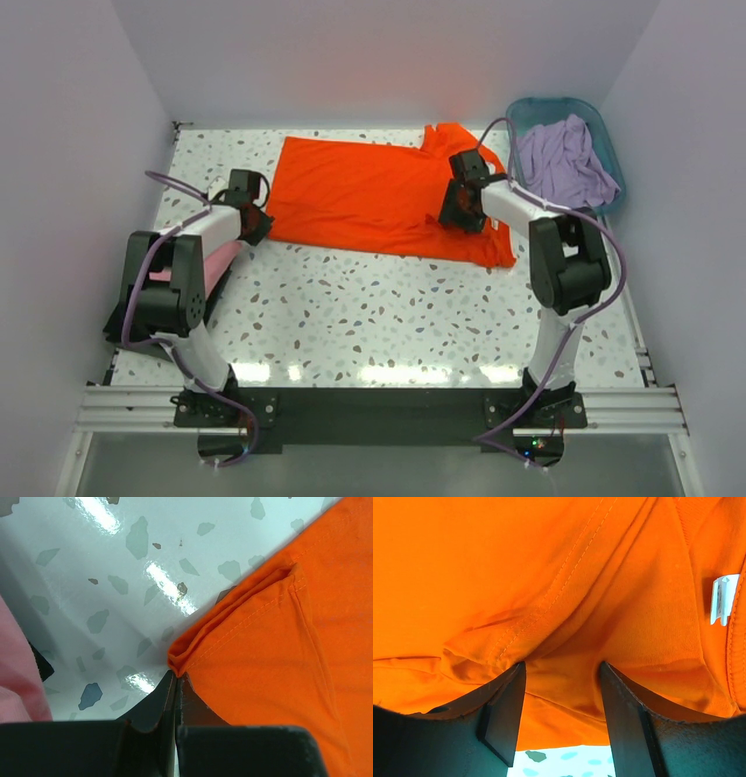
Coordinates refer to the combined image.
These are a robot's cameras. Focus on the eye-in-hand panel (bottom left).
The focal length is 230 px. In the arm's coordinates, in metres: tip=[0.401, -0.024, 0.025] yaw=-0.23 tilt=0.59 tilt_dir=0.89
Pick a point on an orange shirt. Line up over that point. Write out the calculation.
Orange shirt: at (280, 636)
Spot straight below the gripper: (173, 668)
Error right in the image ≈ 0.083 m
Error up in the image ≈ 0.017 m
Image right, in the arm's axes = (cos(yaw), sin(yaw)) = (cos(-0.23), sin(-0.23)) = (0.974, -0.228)
Image up, in the arm's axes = (-sin(yaw), cos(yaw)) = (0.228, 0.974)
Move = error right * image right + error up * image up = 0.083 * (0.974, -0.228) + 0.017 * (0.228, 0.974) = (0.085, -0.002) m
New position = tip + move = (0.401, -0.024) + (0.085, -0.002) = (0.486, -0.026) m
Length of the move = sqrt(0.085^2 + (-0.002)^2) = 0.085 m
Lined up to begin with (within 0.02 m)? 0.085 >= 0.02, so no
